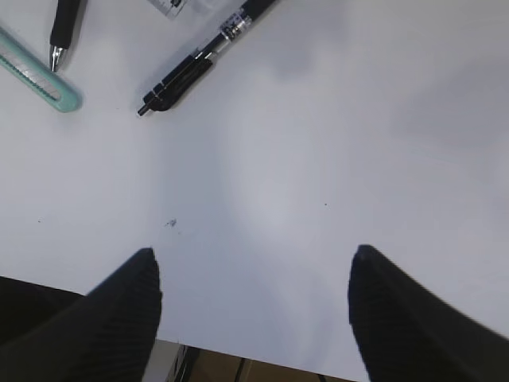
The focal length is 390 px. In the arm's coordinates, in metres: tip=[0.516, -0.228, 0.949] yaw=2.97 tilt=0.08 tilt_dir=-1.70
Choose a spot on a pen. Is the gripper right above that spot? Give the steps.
Pen: pixel (207, 56)
Where the gripper would land: (248, 135)
Error right in the image ~ -0.026 m
Error up in the image ~ 0.052 m
Image right, in the arm's axes = (cos(yaw), sin(yaw)) = (cos(2.97), sin(2.97)) = (-0.985, 0.171)
Image up, in the arm's axes = (-sin(yaw), cos(yaw)) = (-0.171, -0.985)
Move = error right * image right + error up * image up = -0.026 * (-0.985, 0.171) + 0.052 * (-0.171, -0.985) = (0.017, -0.056) m
New position = tip + move = (0.516, -0.228) + (0.017, -0.056) = (0.533, -0.284) m
Distance to move = sqrt(0.017**2 + (-0.056)**2) = 0.059 m
Lined up (within 0.02 m)? 0.059 >= 0.02, so no
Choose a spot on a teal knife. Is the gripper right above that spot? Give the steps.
Teal knife: pixel (40, 79)
Where the gripper would land: (248, 135)
Error right in the image ~ -0.133 m
Error up in the image ~ 0.037 m
Image right, in the arm's axes = (cos(yaw), sin(yaw)) = (cos(2.97), sin(2.97)) = (-0.985, 0.171)
Image up, in the arm's axes = (-sin(yaw), cos(yaw)) = (-0.171, -0.985)
Move = error right * image right + error up * image up = -0.133 * (-0.985, 0.171) + 0.037 * (-0.171, -0.985) = (0.125, -0.059) m
New position = tip + move = (0.516, -0.228) + (0.125, -0.059) = (0.641, -0.287) m
Distance to move = sqrt(0.125**2 + (-0.059)**2) = 0.138 m
Lined up (within 0.02 m)? 0.138 >= 0.02, so no
